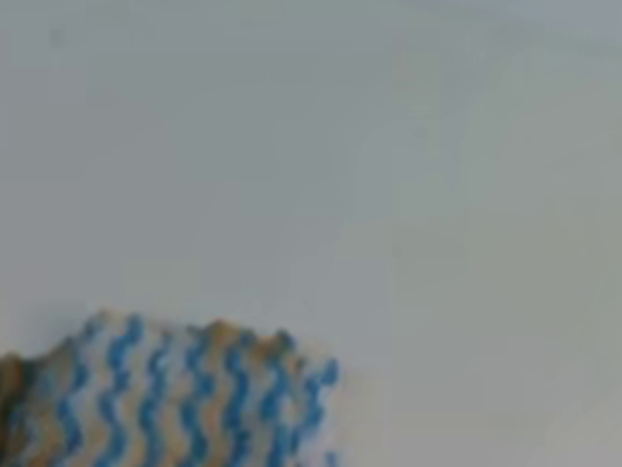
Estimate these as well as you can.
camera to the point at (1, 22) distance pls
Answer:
0.56 metres from the camera.
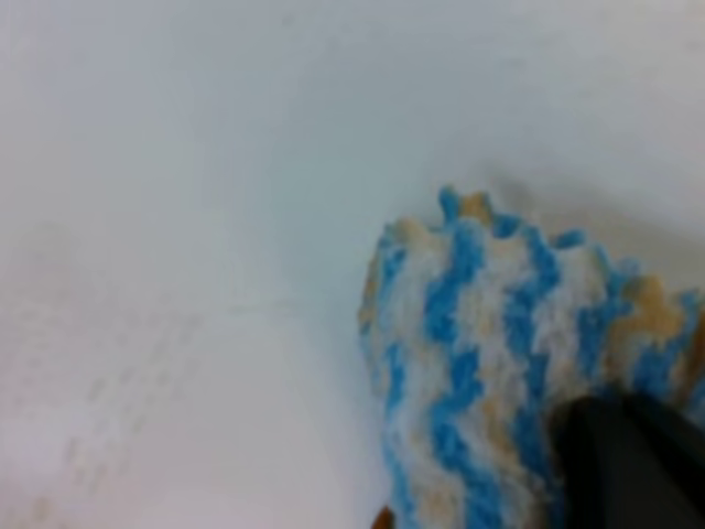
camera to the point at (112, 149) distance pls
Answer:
0.14 metres from the camera.
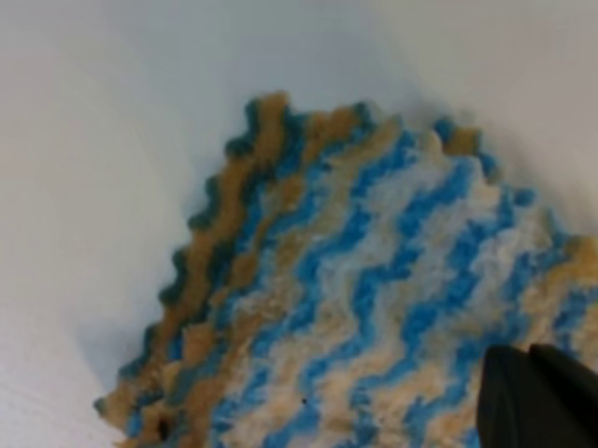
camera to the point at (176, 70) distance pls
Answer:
0.13 metres from the camera.
